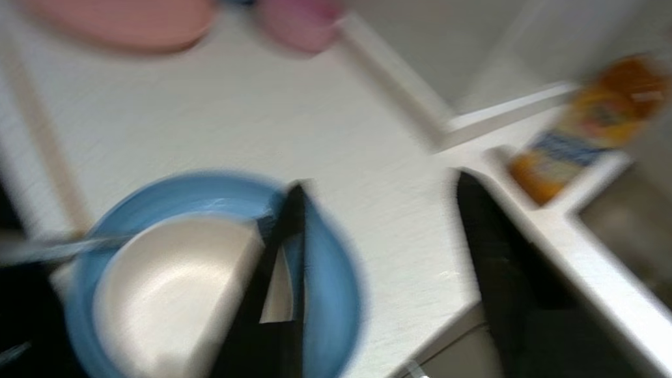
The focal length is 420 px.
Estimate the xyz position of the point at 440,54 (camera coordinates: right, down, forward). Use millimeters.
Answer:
(135, -173, 544)

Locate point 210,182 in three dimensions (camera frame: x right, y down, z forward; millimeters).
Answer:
(-105, -5, 356)

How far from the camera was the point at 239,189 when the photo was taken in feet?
1.191

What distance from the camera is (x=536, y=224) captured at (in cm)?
52.1

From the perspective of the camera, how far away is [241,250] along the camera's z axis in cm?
31.6

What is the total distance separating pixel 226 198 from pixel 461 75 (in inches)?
13.26

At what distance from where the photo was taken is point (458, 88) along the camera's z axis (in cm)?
53.1

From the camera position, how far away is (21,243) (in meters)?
0.286

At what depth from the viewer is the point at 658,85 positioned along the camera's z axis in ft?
1.380

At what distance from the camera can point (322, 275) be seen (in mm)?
335

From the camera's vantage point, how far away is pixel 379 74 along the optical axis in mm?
556

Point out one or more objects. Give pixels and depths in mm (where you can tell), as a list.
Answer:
- cream-white bowl [166,294]
- sauce bottle [589,126]
- light-blue plate [329,294]
- steel spoon [23,249]: 282 mm
- white countertop [211,118]
- pink plate [114,4]
